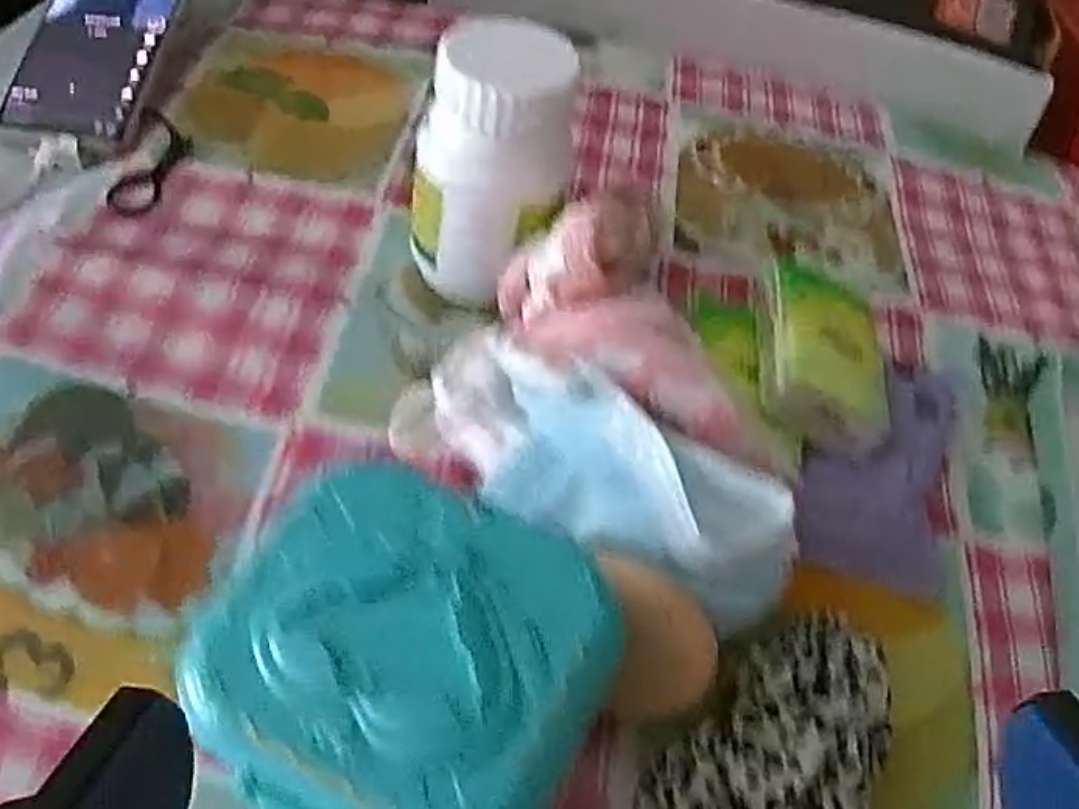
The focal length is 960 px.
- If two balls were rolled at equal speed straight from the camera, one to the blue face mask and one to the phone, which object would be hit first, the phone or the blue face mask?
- The blue face mask
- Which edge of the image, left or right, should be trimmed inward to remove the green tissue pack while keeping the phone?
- Right
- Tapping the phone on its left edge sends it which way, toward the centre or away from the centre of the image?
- Toward the centre
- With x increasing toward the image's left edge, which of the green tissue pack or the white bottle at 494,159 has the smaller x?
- The green tissue pack
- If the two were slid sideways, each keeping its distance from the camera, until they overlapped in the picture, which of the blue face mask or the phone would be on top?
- The blue face mask
